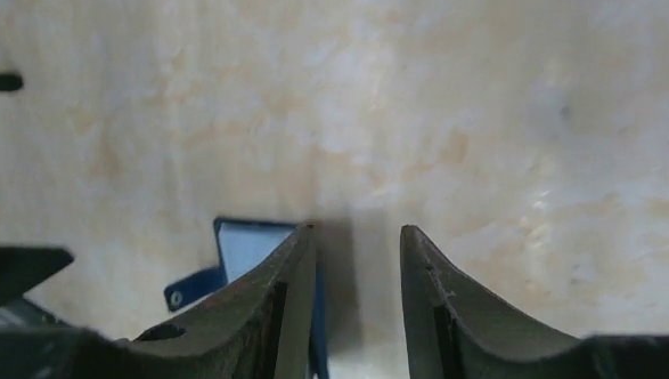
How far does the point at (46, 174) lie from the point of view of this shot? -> 51 cm
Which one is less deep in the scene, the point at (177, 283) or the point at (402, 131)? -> the point at (402, 131)
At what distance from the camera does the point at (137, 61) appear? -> 38 cm
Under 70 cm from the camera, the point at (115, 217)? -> yes
